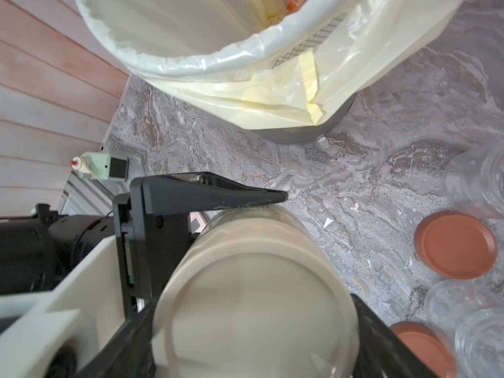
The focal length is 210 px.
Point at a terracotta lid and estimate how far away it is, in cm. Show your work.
Location: (455, 243)
Opposite edges: (447, 276), (463, 214)
Apparent size = √((463 - 447)² + (276 - 214)²) = 64 px
Real size ≈ 8.1 cm
Depth = focal length × real size / apparent size = 210 × 8.1 / 64 = 26.6 cm
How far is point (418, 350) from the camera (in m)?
0.29
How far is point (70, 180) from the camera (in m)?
0.59
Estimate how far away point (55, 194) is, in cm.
58.6
